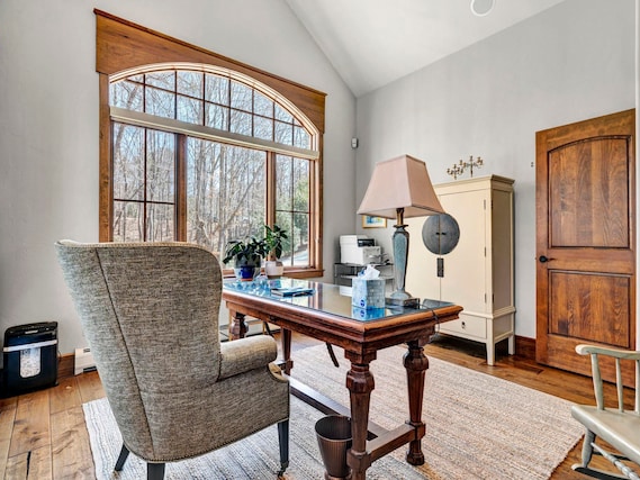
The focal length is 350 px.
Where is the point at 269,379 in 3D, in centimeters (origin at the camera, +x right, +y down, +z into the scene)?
(-22, 59, 150)

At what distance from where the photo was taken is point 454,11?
11.6 feet

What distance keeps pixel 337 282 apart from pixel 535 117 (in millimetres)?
2873

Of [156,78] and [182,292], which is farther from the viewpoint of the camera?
[156,78]

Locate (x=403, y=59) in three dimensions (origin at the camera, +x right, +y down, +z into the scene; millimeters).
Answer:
(996, -2178, 4257)

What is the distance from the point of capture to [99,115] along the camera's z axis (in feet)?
9.91

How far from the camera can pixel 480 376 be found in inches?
113

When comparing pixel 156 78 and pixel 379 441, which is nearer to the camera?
pixel 379 441

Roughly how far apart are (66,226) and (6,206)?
0.40m

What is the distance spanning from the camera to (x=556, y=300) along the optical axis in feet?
10.2

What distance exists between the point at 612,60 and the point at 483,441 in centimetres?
314

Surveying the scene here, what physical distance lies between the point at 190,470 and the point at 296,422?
66 cm

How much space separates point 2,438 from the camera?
191 cm

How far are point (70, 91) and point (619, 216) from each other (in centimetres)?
450

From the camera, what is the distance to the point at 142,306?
1.16m

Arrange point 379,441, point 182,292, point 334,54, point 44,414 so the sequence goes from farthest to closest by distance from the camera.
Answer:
point 334,54 → point 44,414 → point 379,441 → point 182,292

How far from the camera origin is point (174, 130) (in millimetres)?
3472

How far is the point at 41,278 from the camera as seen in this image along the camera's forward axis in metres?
2.77

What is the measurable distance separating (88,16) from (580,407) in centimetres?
426

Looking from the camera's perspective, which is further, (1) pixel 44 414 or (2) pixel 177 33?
(2) pixel 177 33

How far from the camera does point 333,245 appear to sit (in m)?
4.81

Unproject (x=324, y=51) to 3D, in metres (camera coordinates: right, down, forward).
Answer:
(0.05, -2.49, 4.65)

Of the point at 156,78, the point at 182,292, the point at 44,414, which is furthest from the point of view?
the point at 156,78
